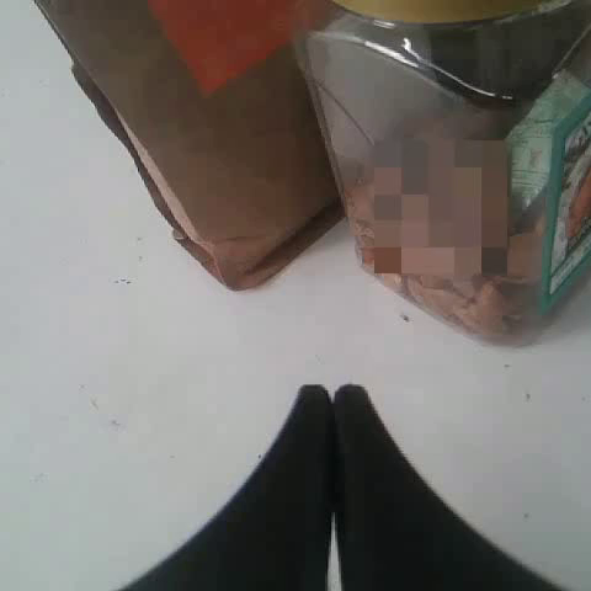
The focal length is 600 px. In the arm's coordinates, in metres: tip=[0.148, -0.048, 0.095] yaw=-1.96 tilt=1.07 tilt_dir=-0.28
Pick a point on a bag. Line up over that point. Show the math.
Bag: at (214, 117)
Where the gripper would land: (389, 570)
Gap right in the picture ≈ -0.048 m
Gap up in the picture ≈ 0.139 m
Picture right, in the arm's axes = (cos(yaw), sin(yaw)) = (cos(-1.96), sin(-1.96)) = (-0.379, -0.925)
Picture up, in the arm's axes = (-sin(yaw), cos(yaw)) = (0.925, -0.379)
Move = gap right · picture right + gap up · picture up = -0.048 · (-0.379, -0.925) + 0.139 · (0.925, -0.379) = (0.147, -0.008) m
New position = tip + move = (0.148, -0.048) + (0.147, -0.008) = (0.295, -0.056) m
Length of the move = √(0.147² + (-0.008)²) = 0.147 m
Already lined up (within 0.02 m)? 0.147 ≥ 0.02, so no
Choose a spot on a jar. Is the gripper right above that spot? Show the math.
Jar: at (485, 123)
Where the gripper would land: (389, 570)
Gap right in the picture ≈ 0.042 m
Gap up in the picture ≈ 0.081 m
Picture right, in the arm's axes = (cos(yaw), sin(yaw)) = (cos(-1.96), sin(-1.96)) = (-0.379, -0.925)
Picture up, in the arm's axes = (-sin(yaw), cos(yaw)) = (0.925, -0.379)
Move = gap right · picture right + gap up · picture up = 0.042 · (-0.379, -0.925) + 0.081 · (0.925, -0.379) = (0.059, -0.070) m
New position = tip + move = (0.148, -0.048) + (0.059, -0.070) = (0.207, -0.118) m
Length of the move = √(0.059² + (-0.070)²) = 0.092 m
Lined up (within 0.02 m)? 0.092 ≥ 0.02, so no
